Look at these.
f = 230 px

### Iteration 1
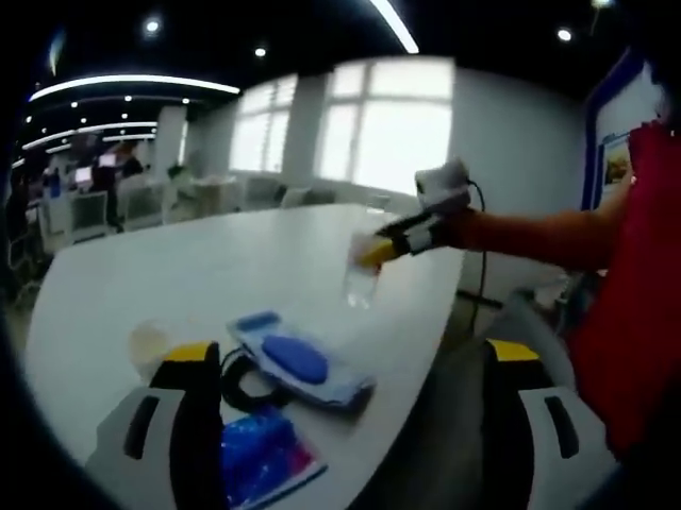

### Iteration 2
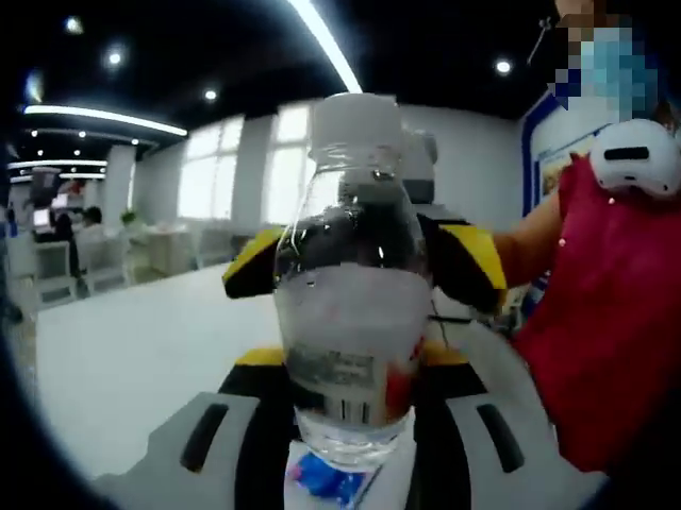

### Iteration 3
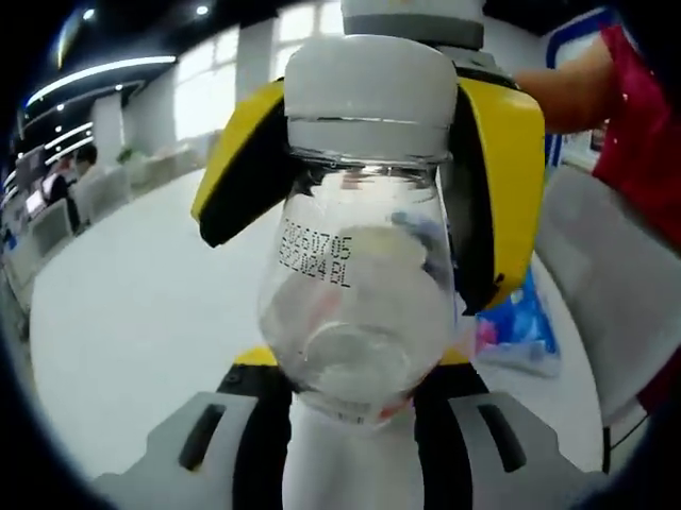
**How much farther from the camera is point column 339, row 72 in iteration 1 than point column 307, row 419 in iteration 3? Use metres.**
2.35 metres

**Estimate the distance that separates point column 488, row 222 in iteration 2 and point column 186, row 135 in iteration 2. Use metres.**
5.51 metres

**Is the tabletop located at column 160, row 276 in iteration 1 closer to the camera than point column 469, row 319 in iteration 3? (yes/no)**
No

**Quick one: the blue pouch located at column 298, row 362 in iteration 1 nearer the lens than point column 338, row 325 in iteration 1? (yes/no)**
Yes

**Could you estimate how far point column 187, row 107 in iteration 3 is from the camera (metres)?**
2.56 metres

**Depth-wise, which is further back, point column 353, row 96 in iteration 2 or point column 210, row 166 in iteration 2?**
Point column 210, row 166 in iteration 2

